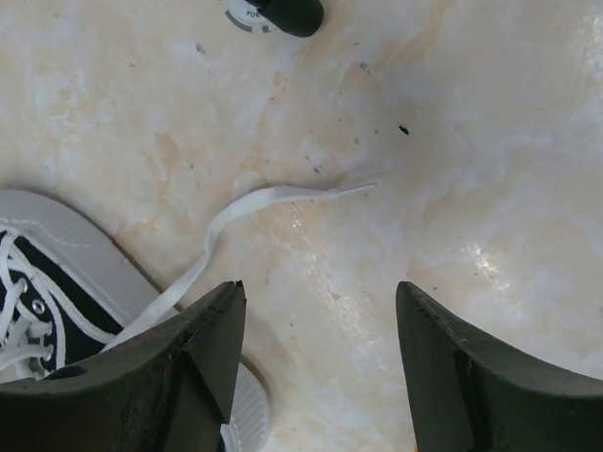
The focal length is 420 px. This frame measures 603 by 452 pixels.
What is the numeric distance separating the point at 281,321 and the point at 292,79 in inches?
5.24

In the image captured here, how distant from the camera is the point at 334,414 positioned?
252mm

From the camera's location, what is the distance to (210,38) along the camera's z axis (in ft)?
0.680

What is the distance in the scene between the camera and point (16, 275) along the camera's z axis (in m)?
0.255

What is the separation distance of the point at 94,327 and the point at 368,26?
206 millimetres

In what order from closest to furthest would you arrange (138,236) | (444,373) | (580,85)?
(444,373), (580,85), (138,236)

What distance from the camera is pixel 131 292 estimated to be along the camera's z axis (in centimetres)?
25.7

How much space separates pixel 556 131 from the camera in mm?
161

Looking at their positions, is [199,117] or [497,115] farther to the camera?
[199,117]

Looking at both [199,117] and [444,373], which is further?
[199,117]

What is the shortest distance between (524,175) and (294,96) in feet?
0.355

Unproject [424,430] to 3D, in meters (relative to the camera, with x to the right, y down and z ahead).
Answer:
(0.031, 0.051, 0.103)

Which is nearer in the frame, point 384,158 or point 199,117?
point 384,158

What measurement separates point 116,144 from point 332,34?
5.65 inches

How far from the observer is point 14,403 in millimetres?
44

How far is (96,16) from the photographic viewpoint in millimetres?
229

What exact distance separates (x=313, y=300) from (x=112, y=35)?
0.177 meters

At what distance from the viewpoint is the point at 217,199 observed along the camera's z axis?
236 millimetres

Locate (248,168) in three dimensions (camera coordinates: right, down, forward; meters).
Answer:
(-0.027, -0.030, 0.222)

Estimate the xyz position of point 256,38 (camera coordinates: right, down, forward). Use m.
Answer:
(-0.021, -0.087, 0.198)

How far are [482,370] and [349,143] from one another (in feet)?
0.465

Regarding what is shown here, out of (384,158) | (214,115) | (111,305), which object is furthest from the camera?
(111,305)

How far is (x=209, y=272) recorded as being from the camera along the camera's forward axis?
10.04 inches
